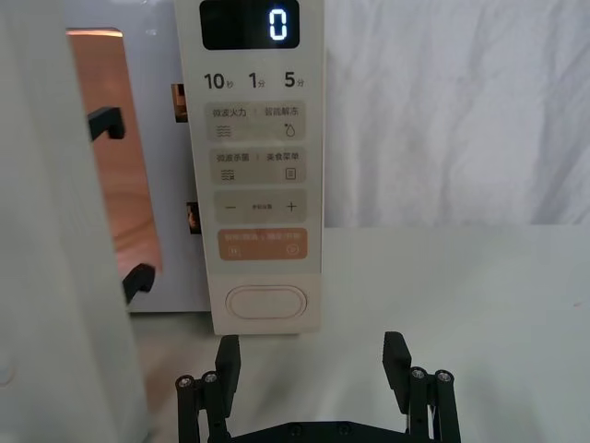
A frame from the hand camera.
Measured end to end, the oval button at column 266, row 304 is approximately 2 in.
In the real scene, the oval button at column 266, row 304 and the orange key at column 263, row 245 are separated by 2 in, point to point.
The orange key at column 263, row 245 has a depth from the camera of 10 in.
